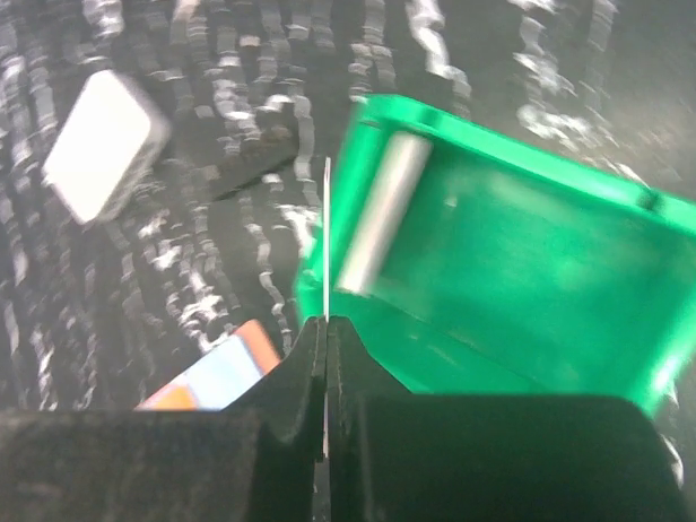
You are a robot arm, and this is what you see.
From the lens, the surface at x=457, y=298 is about 286 mm away.
The camera sees the surface at x=175, y=207 at a depth of 372 mm.
Between the surface at x=246, y=226 and the surface at x=367, y=216, the distance is 121 mm.
Of the surface at x=367, y=216 and the surface at x=217, y=375, the one sitting further away is the surface at x=217, y=375.
Measured in 3D, the distance from the surface at x=414, y=120 to the surface at x=457, y=298 is 118 mm.
Straight-line distance, the surface at x=175, y=207 to the surface at x=217, y=375: 131 mm.
